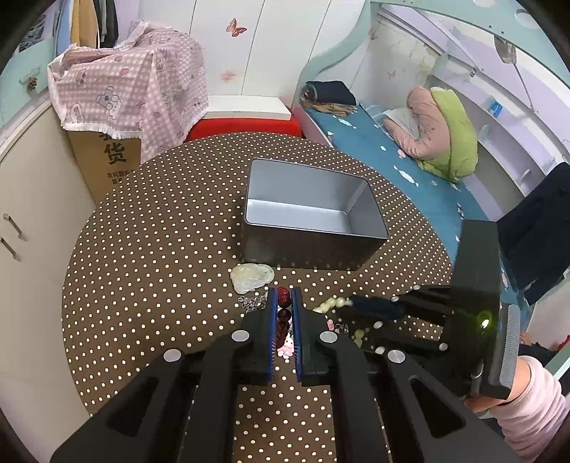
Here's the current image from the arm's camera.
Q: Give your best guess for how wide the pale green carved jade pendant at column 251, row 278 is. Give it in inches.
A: Around 1.1 inches, I'd say.
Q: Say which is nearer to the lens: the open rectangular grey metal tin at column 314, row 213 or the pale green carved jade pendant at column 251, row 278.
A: Going with the pale green carved jade pendant.
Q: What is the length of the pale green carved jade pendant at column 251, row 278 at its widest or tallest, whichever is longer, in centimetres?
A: Roughly 4.4 centimetres at its longest.
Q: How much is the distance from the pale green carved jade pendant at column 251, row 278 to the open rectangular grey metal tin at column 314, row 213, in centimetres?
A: Just about 12.4 centimetres.
